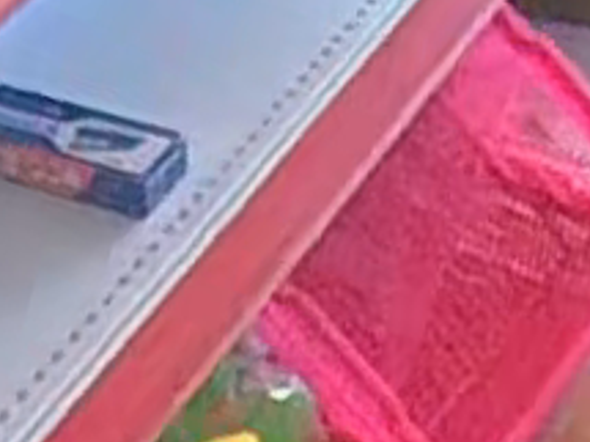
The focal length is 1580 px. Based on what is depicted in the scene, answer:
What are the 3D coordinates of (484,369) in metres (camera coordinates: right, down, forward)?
(0.124, 0.097, 1.054)

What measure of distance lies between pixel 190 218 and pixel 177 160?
2.9 cm

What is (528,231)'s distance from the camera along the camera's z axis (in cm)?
111.6

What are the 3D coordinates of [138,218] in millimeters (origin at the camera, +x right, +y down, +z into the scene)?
(-70, -1, 708)

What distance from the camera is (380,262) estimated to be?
1.052 meters

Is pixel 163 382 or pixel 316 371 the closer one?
pixel 163 382

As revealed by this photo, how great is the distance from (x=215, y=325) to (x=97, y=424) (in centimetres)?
7.9

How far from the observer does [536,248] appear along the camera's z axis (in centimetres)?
111.3

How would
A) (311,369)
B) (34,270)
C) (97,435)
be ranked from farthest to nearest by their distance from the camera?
(311,369)
(97,435)
(34,270)

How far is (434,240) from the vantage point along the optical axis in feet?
3.539

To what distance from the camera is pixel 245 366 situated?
36.21 inches

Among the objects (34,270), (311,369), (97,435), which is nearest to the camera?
(34,270)

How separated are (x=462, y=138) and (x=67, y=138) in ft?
1.391

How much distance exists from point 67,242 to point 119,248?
0.025m

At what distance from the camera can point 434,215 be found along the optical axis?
108.1cm

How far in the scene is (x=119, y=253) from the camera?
696mm

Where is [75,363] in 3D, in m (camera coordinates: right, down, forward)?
(-0.092, 0.060, 0.658)

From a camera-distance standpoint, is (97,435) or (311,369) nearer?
(97,435)

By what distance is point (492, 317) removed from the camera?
107.4 centimetres

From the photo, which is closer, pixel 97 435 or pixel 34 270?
pixel 34 270

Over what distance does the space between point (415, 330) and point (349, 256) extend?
0.065 meters

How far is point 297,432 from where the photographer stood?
929mm

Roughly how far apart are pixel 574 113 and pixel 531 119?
29 millimetres
